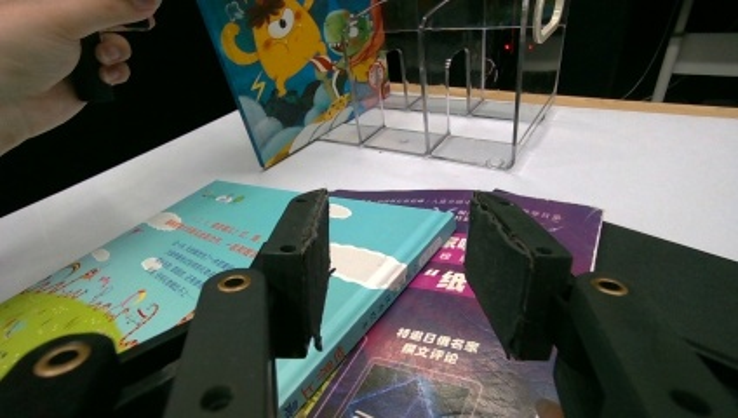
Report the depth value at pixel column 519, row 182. 30.7 centimetres
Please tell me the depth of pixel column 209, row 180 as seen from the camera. 39.5 centimetres
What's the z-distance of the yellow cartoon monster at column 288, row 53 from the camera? 37.9 centimetres
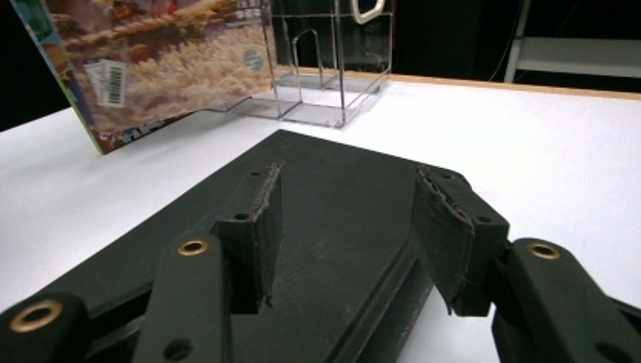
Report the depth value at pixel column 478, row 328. 16.0 centimetres
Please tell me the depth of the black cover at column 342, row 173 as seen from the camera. 21.3 centimetres
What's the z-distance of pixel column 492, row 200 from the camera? 23.3 centimetres
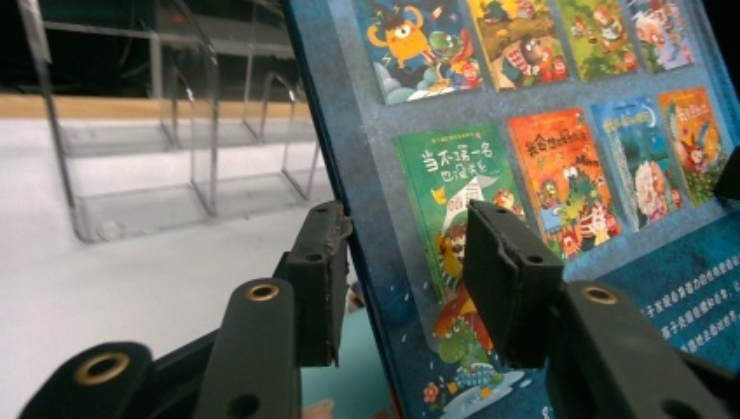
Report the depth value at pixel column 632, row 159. 19.3 centimetres
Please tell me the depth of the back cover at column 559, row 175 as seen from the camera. 17.0 centimetres
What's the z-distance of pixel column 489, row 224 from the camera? 9.2 centimetres
